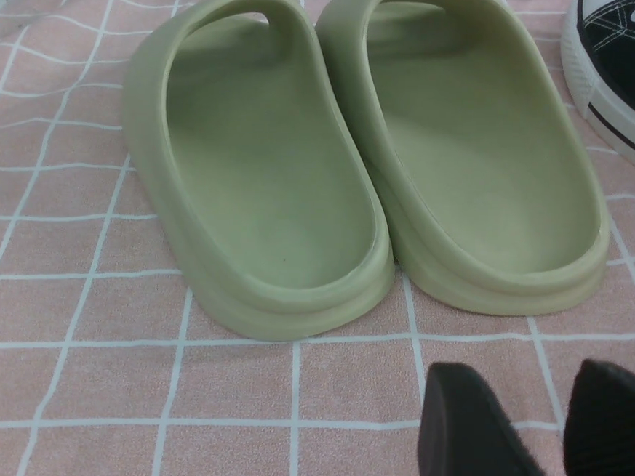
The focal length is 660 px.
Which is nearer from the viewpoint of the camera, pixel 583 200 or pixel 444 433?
pixel 444 433

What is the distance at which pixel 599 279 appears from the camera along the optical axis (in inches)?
11.10

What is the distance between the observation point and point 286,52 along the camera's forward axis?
0.35 m

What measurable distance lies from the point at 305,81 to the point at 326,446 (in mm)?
183

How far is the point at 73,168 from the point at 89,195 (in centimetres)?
2.7

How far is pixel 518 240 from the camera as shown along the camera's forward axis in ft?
0.94

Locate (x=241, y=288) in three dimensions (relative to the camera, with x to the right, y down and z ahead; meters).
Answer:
(-0.030, 0.020, 0.256)

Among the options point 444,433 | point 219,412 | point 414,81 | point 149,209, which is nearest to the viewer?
point 444,433

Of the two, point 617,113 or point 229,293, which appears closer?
point 229,293

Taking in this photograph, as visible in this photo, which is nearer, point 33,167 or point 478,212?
point 478,212

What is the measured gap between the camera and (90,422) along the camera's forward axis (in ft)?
0.80

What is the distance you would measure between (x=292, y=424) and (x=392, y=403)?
3.9 cm

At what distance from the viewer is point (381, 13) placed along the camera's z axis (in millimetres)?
375

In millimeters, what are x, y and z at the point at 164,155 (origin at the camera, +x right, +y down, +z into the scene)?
(-68, -37, 290)

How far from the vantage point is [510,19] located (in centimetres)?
32.9

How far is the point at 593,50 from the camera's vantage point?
0.38 m

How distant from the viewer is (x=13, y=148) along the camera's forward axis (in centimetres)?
37.0

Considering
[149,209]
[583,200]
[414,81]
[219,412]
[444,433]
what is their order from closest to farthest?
[444,433] → [219,412] → [583,200] → [149,209] → [414,81]

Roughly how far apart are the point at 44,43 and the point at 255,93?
18.4 centimetres

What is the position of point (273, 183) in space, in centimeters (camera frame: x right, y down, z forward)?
(-2.1, -2.6, 31.7)

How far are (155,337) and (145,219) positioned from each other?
0.251 feet

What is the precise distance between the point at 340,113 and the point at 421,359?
0.12 m

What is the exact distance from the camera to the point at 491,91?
35.2 centimetres
